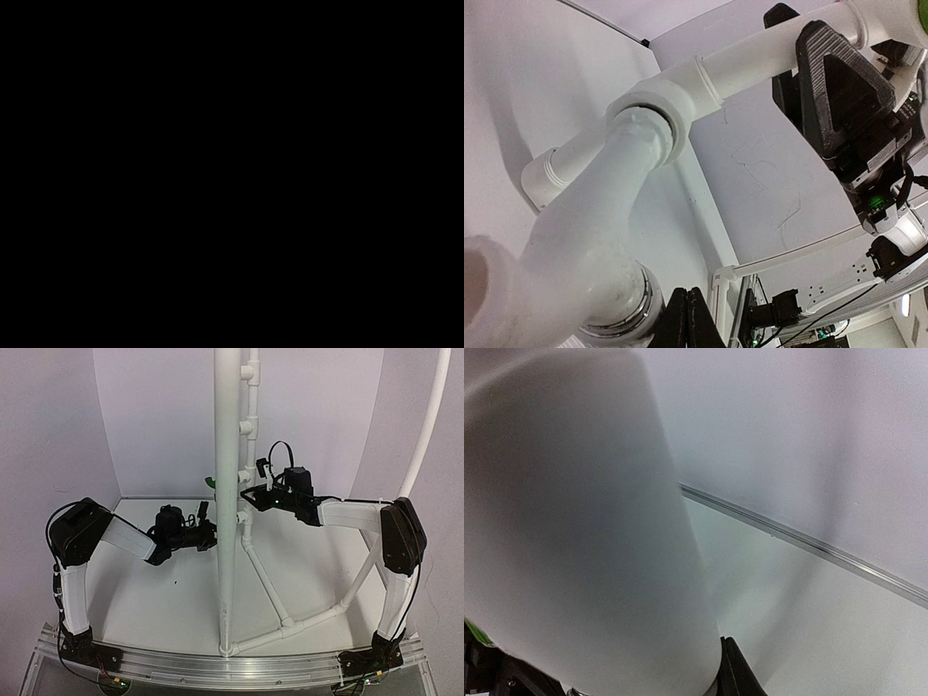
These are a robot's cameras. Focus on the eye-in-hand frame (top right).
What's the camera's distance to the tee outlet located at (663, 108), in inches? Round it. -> Somewhere near 4in.
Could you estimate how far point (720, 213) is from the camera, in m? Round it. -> The depth is 0.69m.
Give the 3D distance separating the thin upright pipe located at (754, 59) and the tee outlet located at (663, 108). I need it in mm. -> Estimated: 53mm.
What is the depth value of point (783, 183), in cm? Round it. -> Approximately 64cm.
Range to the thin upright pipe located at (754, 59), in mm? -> Depth: 112mm.
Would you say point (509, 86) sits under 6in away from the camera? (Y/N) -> N
